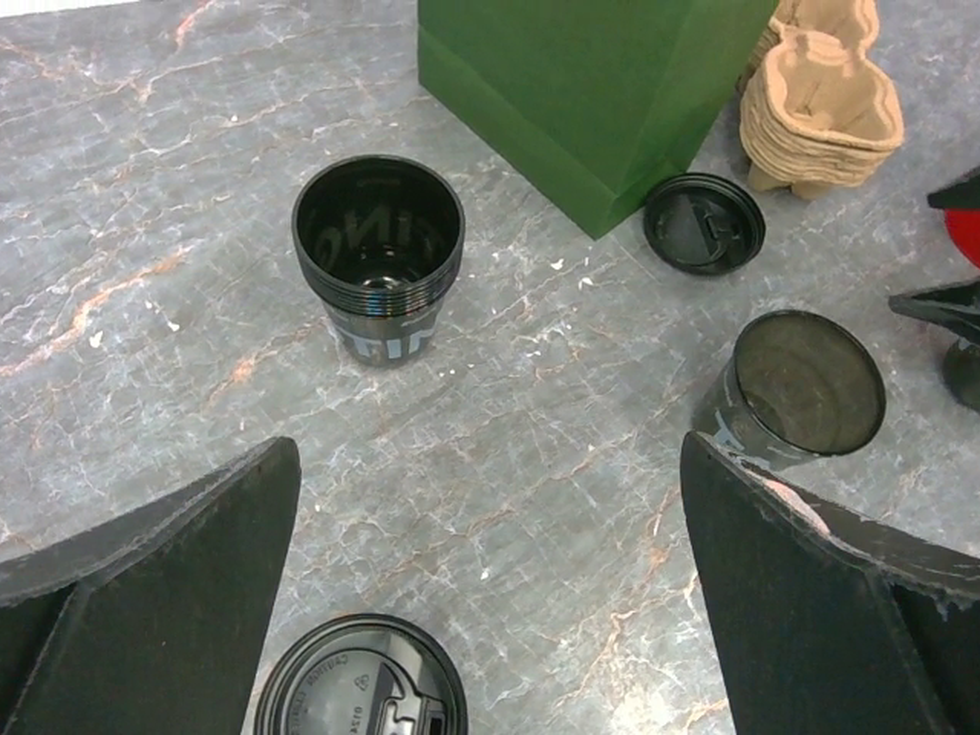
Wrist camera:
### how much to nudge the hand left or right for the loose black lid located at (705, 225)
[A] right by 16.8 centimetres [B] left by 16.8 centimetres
A

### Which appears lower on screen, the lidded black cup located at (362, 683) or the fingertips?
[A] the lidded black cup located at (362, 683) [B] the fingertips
A

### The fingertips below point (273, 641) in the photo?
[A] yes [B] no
B

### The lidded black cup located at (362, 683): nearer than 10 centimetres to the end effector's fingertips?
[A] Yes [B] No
B

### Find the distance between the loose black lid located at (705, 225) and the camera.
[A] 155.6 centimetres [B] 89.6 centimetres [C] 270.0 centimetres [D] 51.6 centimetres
D

